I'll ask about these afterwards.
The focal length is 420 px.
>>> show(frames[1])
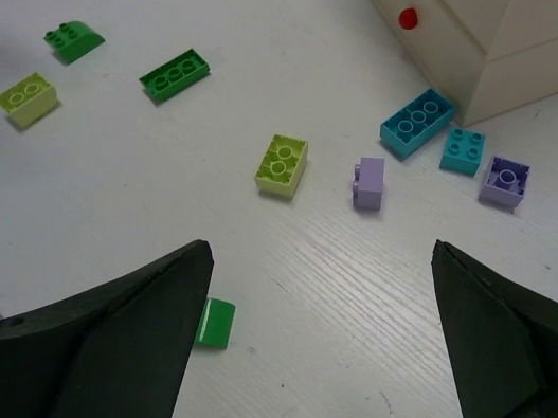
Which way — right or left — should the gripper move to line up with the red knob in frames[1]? right
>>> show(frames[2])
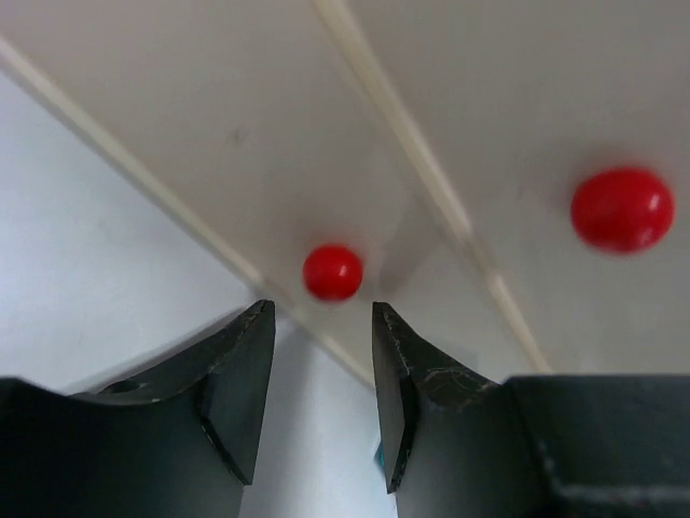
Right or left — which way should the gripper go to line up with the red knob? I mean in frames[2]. right
